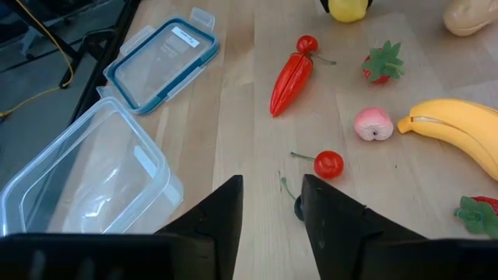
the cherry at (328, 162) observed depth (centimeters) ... 21.8
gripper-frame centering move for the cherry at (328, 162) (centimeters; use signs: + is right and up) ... [5.6, -3.5]
